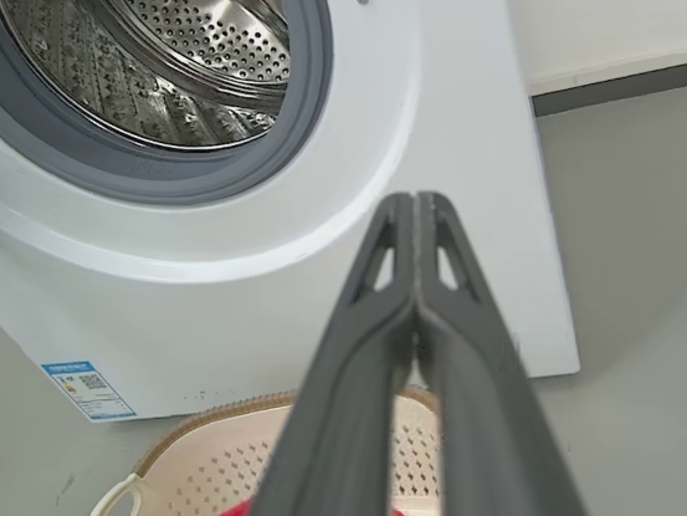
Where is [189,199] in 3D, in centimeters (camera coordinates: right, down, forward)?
(-14.3, -5.6, 58.5)

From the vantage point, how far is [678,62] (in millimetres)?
959

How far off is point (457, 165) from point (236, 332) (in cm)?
31.7

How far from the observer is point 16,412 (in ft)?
3.256

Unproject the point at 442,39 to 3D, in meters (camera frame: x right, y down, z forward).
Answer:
(0.070, -0.157, 0.420)

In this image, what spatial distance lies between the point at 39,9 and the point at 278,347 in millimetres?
527

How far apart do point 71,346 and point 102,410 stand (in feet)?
0.411

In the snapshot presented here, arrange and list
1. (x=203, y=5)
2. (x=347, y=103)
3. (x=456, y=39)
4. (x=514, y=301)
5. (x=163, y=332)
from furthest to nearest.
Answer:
(x=203, y=5), (x=163, y=332), (x=514, y=301), (x=347, y=103), (x=456, y=39)

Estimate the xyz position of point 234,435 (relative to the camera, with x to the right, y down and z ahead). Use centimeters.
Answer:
(-10.5, 16.9, 63.0)

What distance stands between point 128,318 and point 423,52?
0.441 meters

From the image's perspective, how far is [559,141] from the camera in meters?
1.022

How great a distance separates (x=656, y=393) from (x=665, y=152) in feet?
1.442

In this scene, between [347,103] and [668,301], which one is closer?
[347,103]

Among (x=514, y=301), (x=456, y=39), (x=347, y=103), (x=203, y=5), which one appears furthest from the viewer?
(x=203, y=5)

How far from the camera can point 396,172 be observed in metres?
0.505

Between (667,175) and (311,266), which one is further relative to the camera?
(667,175)

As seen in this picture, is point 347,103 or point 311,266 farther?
point 311,266

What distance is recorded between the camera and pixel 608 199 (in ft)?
2.865

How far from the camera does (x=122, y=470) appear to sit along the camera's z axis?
2.696ft

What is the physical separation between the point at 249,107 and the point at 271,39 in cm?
10.2

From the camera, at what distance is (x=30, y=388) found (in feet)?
3.370

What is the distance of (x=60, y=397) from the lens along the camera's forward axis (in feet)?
3.207

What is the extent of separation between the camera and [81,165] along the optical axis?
23.26 inches
